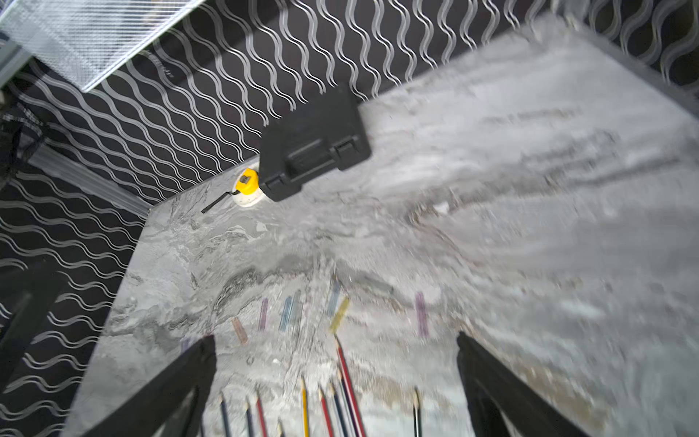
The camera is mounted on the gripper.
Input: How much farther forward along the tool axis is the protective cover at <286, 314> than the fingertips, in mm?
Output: 231
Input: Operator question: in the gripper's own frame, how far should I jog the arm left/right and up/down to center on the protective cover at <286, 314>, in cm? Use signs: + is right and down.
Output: -8.9, 23.2
